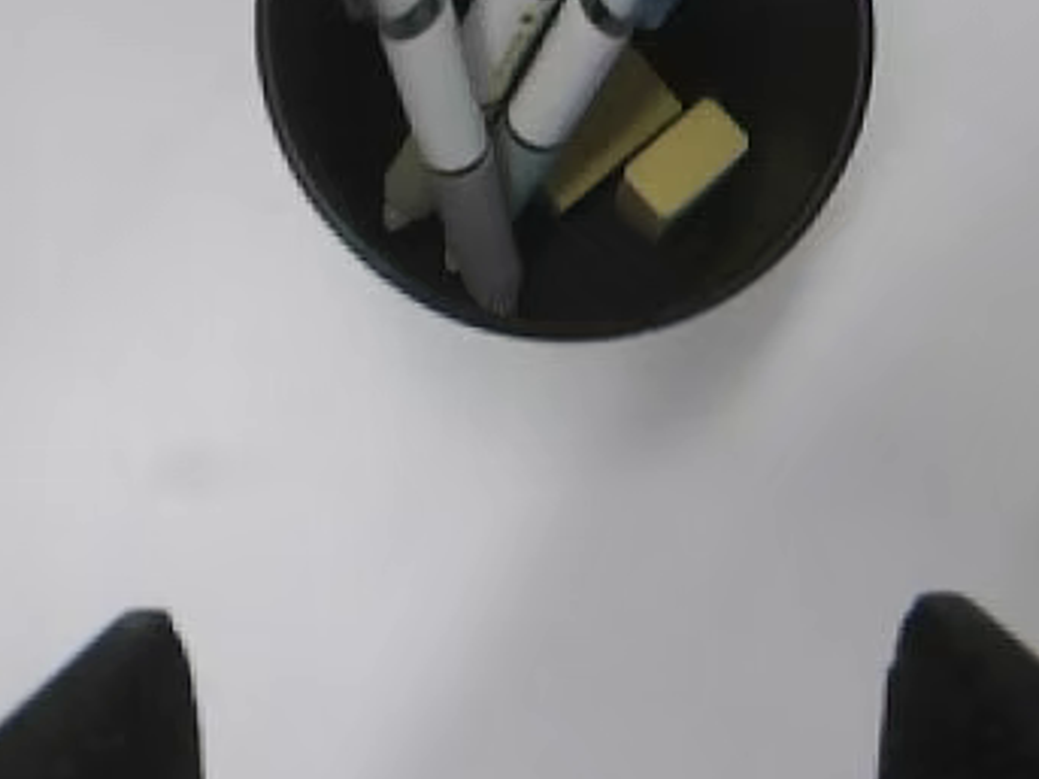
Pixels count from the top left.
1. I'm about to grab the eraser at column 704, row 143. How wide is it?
My estimate is 0.5in.
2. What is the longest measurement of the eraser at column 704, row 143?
It measures roughly 1.1in.
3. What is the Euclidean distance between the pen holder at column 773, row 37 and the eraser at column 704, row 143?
Somewhere around 1.1in.
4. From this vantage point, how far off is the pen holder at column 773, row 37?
Maybe 9.2in.
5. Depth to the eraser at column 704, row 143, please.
Looks like 10.2in.
